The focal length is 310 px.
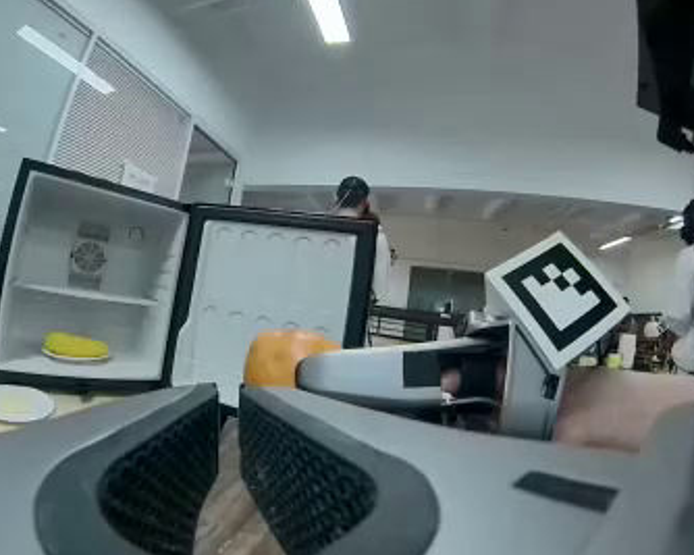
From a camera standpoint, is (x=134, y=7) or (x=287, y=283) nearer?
(x=287, y=283)

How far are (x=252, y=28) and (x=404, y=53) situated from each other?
4.931 ft

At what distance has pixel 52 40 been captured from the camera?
0.86 meters

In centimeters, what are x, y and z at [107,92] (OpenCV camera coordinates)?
(-139.7, -114.0, 131.3)

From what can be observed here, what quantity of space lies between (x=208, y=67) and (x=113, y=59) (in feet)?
3.70

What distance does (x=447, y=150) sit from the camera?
2.71 metres

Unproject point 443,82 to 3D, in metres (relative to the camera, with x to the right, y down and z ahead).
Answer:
(1.010, -1.742, 2.719)

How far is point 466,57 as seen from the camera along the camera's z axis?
268.5 cm

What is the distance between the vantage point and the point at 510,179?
2.62 meters

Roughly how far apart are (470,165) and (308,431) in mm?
2968

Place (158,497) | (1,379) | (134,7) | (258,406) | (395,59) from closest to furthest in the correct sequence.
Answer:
(158,497)
(258,406)
(1,379)
(134,7)
(395,59)

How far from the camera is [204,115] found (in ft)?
7.58

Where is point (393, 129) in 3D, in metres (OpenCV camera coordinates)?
(0.487, -1.317, 2.795)

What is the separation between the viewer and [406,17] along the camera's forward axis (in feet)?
7.56

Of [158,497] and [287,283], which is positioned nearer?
[158,497]

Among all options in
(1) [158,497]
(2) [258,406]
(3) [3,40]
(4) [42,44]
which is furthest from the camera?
(4) [42,44]

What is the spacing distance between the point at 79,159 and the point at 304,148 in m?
2.12

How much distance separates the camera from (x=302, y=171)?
293.8 centimetres

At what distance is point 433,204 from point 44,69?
12.735 ft

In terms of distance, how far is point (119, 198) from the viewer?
526mm

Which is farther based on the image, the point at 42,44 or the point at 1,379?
the point at 42,44

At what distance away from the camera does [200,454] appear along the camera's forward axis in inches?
3.65

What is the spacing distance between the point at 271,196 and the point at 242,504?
2.76m
